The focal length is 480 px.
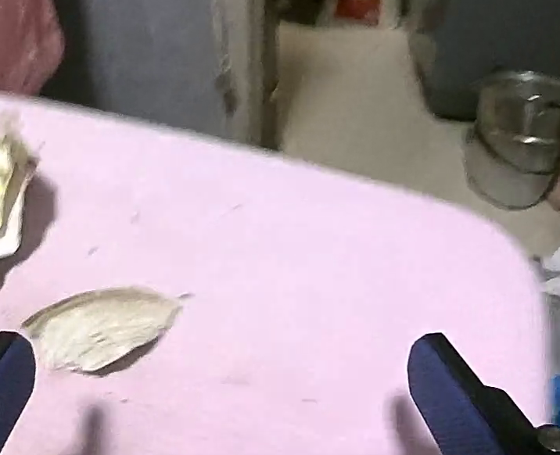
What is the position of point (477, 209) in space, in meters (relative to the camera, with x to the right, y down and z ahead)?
(0.397, -0.030, 0.906)

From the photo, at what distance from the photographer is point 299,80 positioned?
1.200m

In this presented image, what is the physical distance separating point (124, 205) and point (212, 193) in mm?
41

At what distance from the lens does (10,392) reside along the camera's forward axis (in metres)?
0.090

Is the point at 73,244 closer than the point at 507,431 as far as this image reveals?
No

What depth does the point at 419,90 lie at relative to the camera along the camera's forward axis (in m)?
1.188

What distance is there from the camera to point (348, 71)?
1.234 m

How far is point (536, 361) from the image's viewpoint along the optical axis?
0.542 ft

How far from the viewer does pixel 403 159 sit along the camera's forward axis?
998 mm

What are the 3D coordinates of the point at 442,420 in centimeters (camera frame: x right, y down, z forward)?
(3.7, 4.3, 9.6)

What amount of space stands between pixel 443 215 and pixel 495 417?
14.6cm

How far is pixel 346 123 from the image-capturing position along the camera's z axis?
107.8 cm

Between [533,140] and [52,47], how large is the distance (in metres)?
0.812

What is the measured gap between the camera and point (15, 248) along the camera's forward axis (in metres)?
0.178

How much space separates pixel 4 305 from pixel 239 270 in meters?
0.098

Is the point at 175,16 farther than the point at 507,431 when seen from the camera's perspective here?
Yes

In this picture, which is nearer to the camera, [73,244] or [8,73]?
[73,244]

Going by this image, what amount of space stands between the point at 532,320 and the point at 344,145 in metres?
0.870

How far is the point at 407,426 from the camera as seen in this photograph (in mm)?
148

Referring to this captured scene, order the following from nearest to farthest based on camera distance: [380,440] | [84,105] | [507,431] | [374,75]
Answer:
1. [507,431]
2. [380,440]
3. [84,105]
4. [374,75]

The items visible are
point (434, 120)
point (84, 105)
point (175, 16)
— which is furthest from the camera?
point (434, 120)

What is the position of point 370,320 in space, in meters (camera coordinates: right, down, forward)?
(0.034, 0.035, 0.177)

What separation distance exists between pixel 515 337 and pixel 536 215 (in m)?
0.849
